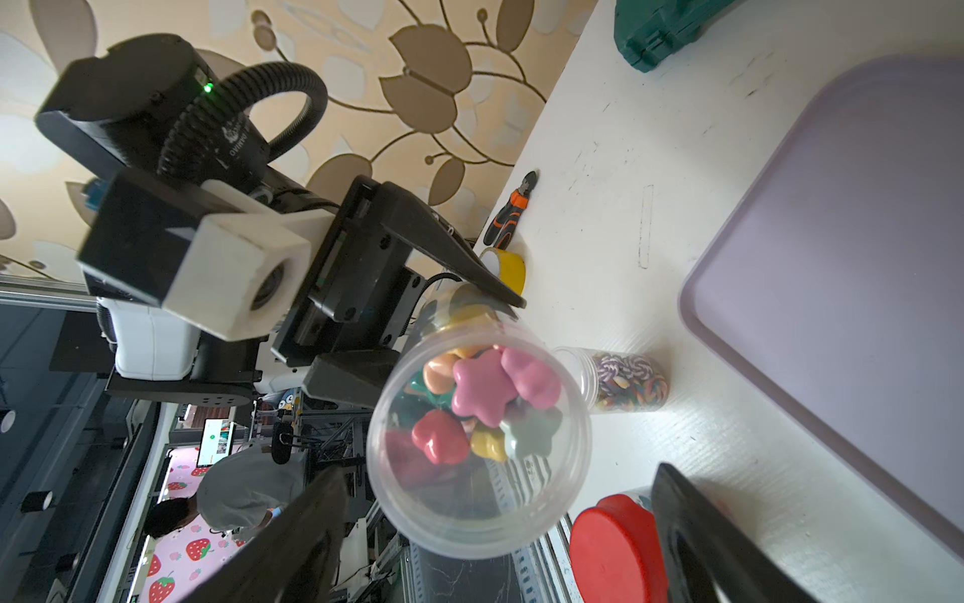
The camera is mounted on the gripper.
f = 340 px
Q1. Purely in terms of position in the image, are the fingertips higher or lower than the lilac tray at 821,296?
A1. lower

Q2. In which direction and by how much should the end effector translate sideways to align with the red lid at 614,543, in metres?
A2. 0.078 metres to the right

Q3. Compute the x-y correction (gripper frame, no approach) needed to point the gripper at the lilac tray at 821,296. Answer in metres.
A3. 0.236 metres to the right, then 0.021 metres down

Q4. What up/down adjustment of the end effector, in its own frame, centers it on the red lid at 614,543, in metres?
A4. 0.142 metres down

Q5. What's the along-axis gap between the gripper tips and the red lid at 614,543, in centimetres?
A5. 6.6 centimetres

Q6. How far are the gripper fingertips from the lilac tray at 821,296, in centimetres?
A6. 28.3 centimetres

